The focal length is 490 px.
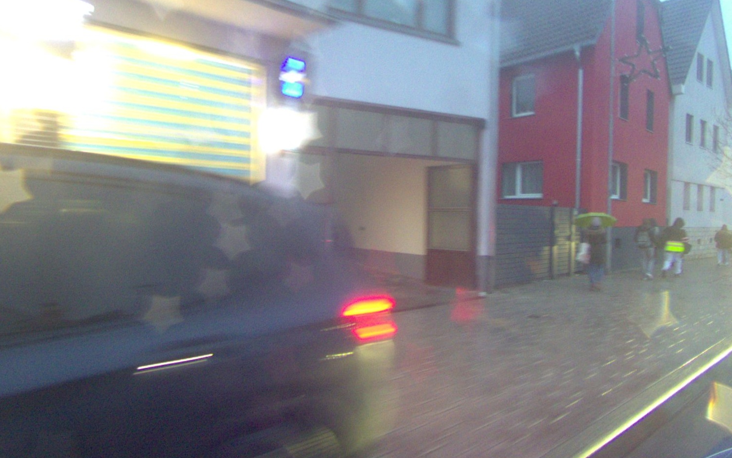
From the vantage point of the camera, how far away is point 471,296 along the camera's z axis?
9.73 m

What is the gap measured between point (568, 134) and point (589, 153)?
879 mm

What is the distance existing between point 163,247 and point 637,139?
18.9 meters

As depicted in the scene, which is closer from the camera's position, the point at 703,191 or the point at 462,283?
the point at 462,283

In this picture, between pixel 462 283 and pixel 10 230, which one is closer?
pixel 10 230

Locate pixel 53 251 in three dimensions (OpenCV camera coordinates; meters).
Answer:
(-0.91, 0.06, 1.35)

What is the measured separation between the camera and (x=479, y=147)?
34.1ft

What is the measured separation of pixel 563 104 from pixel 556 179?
2.20 meters

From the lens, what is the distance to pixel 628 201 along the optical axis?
55.9ft

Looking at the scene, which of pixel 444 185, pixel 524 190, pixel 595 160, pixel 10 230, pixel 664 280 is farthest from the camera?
pixel 524 190

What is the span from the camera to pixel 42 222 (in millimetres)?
1423

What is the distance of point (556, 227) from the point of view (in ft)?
43.5

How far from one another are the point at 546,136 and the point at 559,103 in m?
1.00

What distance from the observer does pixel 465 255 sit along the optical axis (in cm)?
1065

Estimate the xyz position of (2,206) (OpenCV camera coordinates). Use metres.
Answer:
(-1.04, -0.06, 1.30)

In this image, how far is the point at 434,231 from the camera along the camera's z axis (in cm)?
1117

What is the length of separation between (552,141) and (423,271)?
6850mm

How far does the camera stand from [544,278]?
12.8 metres

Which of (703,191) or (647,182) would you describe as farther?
(703,191)

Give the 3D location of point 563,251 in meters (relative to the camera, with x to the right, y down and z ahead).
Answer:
(6.03, 0.68, 15.65)

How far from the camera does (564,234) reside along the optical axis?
50.6 feet

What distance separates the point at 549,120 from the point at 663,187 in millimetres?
7361

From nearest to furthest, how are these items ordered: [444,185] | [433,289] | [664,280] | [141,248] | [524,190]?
[141,248] → [433,289] → [444,185] → [664,280] → [524,190]
